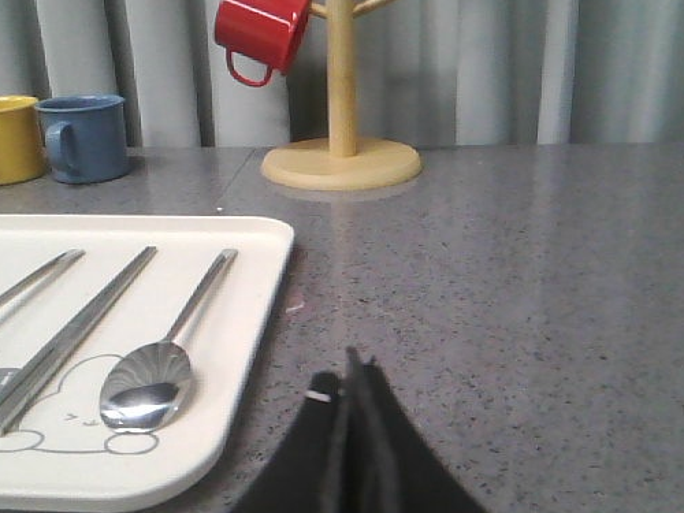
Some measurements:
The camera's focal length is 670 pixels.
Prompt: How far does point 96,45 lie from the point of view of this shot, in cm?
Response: 68.7

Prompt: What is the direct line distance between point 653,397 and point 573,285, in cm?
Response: 11.0

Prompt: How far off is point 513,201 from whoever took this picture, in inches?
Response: 20.9

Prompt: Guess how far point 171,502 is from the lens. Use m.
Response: 0.238

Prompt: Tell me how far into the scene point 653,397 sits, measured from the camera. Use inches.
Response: 11.4

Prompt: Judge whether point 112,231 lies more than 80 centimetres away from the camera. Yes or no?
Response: no

